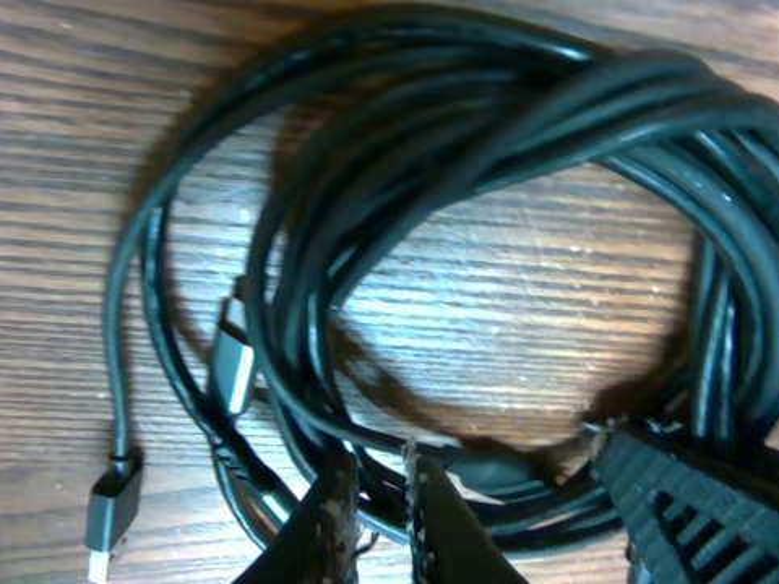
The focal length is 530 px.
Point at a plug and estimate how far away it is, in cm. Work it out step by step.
Pixel: (116, 489)
Opposite edges: (88, 515), (130, 522)
Span in the image = √((130 − 88)² + (522 − 515)²) = 43 px
Physical span ≈ 1.1 cm
Distance from the camera = focal length × physical span / span in the image = 530 × 1.1 / 43 = 13.6 cm
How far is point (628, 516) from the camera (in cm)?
12.3
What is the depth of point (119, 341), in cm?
11.5
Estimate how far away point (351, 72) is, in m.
0.08
